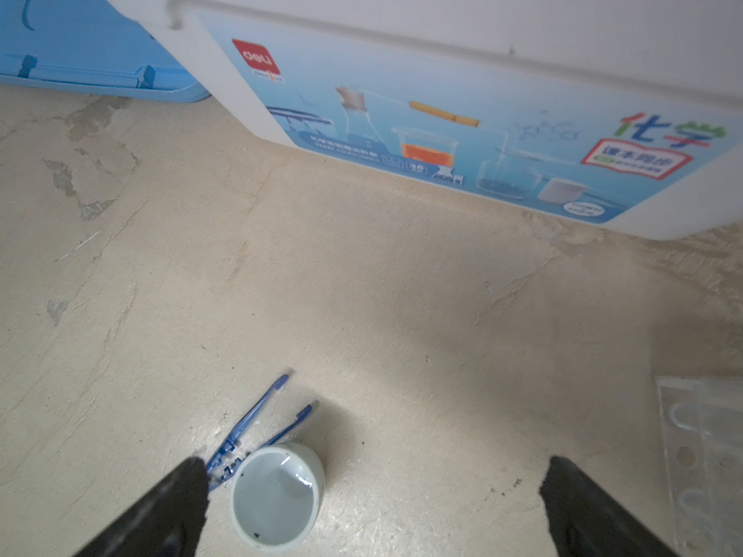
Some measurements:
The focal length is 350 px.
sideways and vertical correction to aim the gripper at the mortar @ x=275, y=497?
left by 5.3 centimeters / down by 9.7 centimeters
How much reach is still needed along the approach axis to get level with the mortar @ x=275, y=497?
approx. 6.2 centimeters
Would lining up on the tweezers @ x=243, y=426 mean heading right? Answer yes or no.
no
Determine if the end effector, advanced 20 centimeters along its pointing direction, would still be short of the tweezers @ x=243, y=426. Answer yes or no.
no
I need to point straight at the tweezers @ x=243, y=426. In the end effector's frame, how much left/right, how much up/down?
left by 7.7 centimeters / down by 7.9 centimeters
